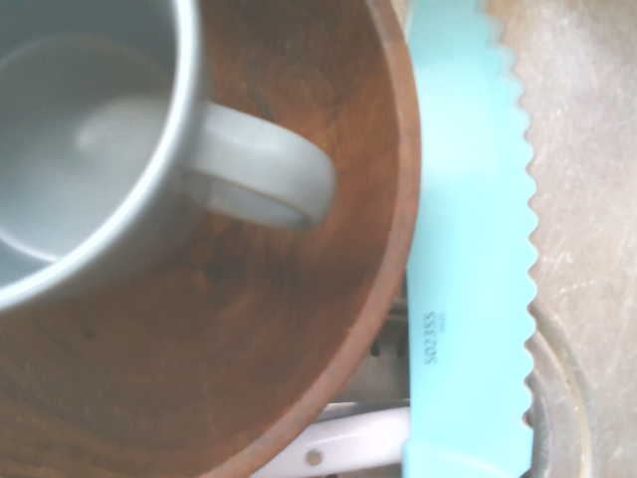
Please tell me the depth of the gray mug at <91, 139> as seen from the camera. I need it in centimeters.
Approx. 16.5 centimeters
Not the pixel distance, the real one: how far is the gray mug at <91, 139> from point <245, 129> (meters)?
Approx. 0.074 meters
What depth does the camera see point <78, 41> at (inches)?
Approx. 6.5 inches
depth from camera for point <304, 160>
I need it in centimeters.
Approx. 11.0 centimeters
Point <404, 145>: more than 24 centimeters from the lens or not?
No
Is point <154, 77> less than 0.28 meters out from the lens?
Yes
